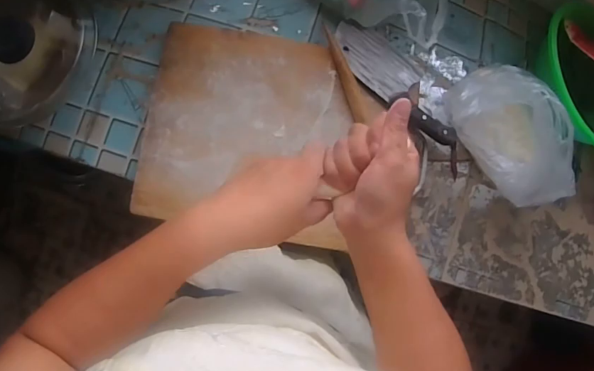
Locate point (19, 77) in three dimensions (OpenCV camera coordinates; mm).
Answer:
(-434, -175, 577)

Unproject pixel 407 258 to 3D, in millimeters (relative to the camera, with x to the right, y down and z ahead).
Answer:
(93, 59, 352)

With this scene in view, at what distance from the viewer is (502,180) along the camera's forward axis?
1.980ft

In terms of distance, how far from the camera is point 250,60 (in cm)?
62.7

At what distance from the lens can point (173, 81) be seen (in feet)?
1.994

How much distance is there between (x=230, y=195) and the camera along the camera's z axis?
33.2 centimetres

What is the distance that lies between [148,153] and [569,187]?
0.645 meters

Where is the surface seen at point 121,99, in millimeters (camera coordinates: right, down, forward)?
(-266, -133, 623)

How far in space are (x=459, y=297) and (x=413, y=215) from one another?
3.094ft

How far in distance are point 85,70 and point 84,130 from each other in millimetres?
96

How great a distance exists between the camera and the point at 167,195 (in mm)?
597

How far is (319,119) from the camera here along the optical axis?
0.634m

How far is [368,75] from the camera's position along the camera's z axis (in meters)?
0.645

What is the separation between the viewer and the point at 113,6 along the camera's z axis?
622 mm

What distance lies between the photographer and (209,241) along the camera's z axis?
31.9cm

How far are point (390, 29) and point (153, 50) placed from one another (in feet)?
1.283
